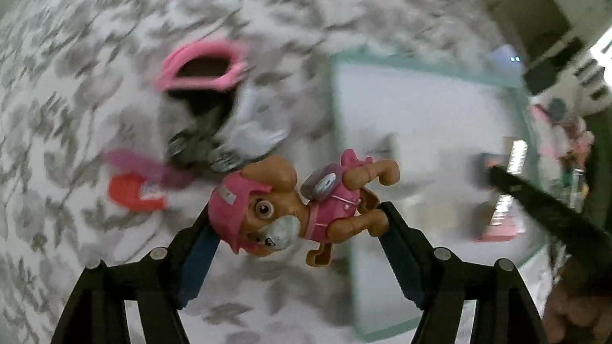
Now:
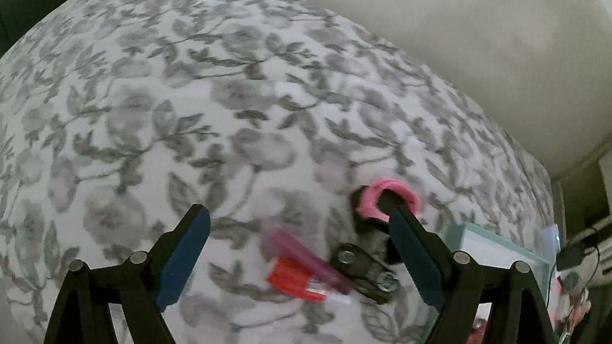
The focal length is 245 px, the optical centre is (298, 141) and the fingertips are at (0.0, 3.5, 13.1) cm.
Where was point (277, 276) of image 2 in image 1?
[114, 195]
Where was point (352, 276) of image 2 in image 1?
[188, 165]
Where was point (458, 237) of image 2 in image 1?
[332, 73]
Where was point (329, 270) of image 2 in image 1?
[165, 168]
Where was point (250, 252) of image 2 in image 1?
[103, 183]
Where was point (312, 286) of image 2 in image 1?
[149, 191]
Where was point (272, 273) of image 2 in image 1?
[111, 194]
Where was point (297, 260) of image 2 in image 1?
[132, 172]
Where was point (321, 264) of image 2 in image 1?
[155, 167]
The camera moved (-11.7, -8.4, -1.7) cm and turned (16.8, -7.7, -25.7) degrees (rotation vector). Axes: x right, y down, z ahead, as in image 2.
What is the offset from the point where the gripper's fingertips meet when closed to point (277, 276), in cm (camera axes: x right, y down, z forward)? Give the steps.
Match in image 1: (114, 195)
Lens distortion: too large to triangulate
Estimated depth ~ 17.0 cm
Right of the camera ~ -1.6 cm
Down from the camera ~ 10.6 cm
Offset = (right, down, depth) - fingertips = (-1.6, 10.6, 17.0) - (0.0, 3.5, 13.1) = (-1.6, 7.1, 3.9) cm
Between the fingers? no
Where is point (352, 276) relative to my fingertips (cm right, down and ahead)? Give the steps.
Match in image 1: (188, 165)
Lens distortion: too large to triangulate
Estimated depth ~ 18.3 cm
Right of the camera ~ 4.6 cm
Down from the camera ~ 11.6 cm
Offset = (right, down, depth) - fingertips = (4.6, 11.6, 18.3) - (0.0, 3.5, 13.1) = (4.6, 8.1, 5.2) cm
Between the fingers? no
